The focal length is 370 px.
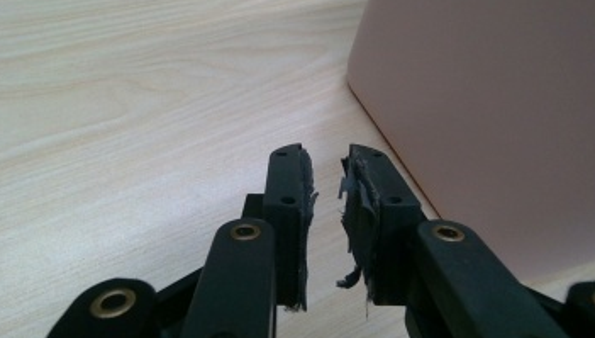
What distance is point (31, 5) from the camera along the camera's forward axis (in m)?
0.216

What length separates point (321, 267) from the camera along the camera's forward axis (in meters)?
0.162

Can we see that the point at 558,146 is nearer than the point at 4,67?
Yes

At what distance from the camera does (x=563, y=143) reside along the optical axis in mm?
114

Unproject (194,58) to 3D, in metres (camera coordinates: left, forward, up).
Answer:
(0.061, 0.213, 0.065)

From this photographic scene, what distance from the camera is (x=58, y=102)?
0.606ft

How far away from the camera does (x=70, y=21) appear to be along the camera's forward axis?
21.4 centimetres

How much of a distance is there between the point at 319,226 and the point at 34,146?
13.9cm

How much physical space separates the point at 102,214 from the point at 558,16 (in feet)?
0.589

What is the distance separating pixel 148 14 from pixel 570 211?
0.239 metres

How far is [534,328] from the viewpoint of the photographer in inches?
1.99

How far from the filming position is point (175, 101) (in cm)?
19.6

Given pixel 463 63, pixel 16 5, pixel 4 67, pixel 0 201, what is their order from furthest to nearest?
pixel 16 5 > pixel 4 67 > pixel 0 201 > pixel 463 63

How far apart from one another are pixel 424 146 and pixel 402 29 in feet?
0.175

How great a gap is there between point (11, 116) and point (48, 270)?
8.4 cm

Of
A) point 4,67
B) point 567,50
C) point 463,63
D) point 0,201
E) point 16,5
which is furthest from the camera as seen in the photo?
point 16,5

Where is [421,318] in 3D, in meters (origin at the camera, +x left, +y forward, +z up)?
(-0.024, 0.074, -0.029)

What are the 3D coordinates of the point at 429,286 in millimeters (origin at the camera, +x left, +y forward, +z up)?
(-24, 68, -21)

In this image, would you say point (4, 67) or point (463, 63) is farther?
point (4, 67)

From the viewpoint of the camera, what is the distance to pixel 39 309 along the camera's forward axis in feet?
0.460

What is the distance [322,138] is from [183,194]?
0.252ft

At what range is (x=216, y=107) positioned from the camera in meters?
0.197

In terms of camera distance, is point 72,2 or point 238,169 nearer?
point 238,169
